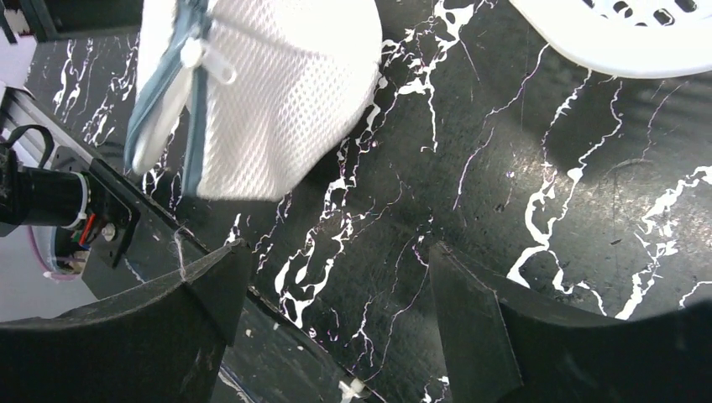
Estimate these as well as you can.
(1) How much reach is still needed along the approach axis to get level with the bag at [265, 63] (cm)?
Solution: About 7.7 cm, forward only.
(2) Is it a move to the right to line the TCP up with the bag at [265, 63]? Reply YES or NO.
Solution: NO
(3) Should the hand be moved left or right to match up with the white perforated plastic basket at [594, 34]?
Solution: Right, as far as I can tell.
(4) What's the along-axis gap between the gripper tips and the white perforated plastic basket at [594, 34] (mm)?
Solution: 21 mm or so.
